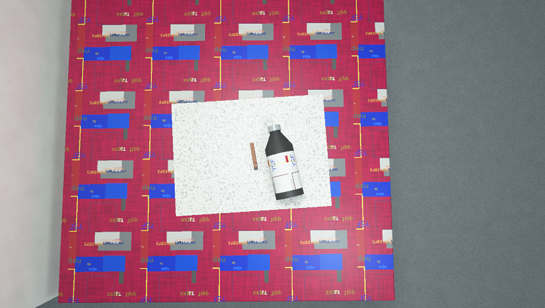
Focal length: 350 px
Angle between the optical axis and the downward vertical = 5°
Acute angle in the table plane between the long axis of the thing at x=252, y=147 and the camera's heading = 8°
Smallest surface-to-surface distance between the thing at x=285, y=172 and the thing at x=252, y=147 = 25 mm
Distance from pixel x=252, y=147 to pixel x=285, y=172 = 107 mm
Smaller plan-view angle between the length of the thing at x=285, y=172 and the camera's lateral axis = 77°
